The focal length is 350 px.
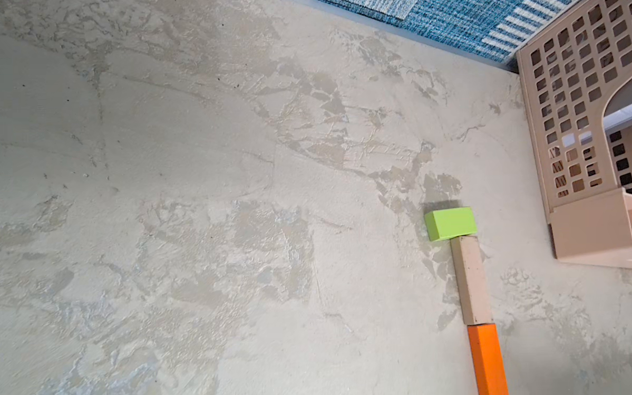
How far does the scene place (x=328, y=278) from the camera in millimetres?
313

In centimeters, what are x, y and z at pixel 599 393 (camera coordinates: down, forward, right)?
(23.5, 41.1, 36.5)

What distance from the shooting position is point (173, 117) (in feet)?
1.00

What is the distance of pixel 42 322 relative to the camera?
0.23m

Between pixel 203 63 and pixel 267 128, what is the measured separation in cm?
7.5

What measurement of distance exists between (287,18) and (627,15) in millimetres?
405

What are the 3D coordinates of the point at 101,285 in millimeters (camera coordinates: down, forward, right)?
(57, 247, -145)

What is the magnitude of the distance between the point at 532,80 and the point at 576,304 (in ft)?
1.01

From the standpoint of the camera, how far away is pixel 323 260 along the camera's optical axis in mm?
317

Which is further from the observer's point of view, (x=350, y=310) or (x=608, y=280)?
(x=608, y=280)

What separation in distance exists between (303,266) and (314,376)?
0.284 ft

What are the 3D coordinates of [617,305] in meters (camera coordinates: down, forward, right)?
(0.150, 0.481, 0.445)

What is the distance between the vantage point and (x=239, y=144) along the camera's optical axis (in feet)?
1.05

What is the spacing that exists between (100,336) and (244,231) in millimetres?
119

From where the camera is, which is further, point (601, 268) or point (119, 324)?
point (601, 268)

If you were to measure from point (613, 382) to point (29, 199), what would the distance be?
65.4 cm

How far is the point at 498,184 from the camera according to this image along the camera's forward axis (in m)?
0.45

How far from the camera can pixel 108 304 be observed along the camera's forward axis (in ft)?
0.81

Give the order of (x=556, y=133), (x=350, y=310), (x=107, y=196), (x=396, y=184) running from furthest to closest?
(x=556, y=133) → (x=396, y=184) → (x=350, y=310) → (x=107, y=196)

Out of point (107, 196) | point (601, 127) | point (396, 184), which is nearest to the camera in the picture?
point (107, 196)

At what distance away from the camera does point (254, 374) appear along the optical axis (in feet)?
0.87

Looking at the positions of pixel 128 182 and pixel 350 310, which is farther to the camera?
pixel 350 310

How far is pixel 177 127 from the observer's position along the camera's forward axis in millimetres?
304
